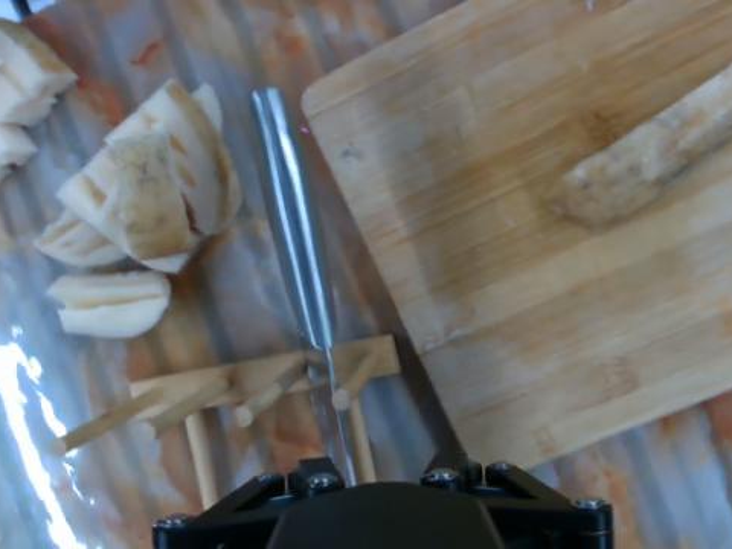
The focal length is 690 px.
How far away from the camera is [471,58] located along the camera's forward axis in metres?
0.36

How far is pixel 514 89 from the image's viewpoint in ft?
1.18

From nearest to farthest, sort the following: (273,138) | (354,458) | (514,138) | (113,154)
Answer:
(273,138) → (113,154) → (514,138) → (354,458)

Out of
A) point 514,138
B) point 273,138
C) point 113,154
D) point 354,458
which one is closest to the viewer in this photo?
point 273,138

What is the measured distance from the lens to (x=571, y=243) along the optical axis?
35.7 centimetres

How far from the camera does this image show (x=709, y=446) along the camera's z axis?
14.42 inches

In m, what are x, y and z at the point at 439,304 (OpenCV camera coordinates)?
(0.040, 0.016, 0.371)

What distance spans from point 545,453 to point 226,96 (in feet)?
0.88

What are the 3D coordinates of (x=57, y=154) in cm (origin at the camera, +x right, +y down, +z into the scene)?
(-18.5, -7.2, 42.3)

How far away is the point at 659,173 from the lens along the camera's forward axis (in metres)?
0.33

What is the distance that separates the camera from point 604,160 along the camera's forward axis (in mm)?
328

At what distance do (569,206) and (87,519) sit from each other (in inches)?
13.55

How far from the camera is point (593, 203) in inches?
13.24

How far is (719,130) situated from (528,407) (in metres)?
0.17

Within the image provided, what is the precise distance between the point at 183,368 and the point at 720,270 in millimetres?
303

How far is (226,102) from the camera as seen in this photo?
404mm

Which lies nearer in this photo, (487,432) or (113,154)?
(113,154)

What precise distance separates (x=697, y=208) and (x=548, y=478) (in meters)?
0.17

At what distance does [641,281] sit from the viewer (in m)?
0.35

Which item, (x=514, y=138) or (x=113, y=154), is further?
(x=514, y=138)

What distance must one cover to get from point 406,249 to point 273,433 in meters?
0.14

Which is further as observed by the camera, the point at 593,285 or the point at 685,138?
the point at 593,285

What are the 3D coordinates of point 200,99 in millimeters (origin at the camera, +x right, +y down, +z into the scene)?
(-91, -97, 387)
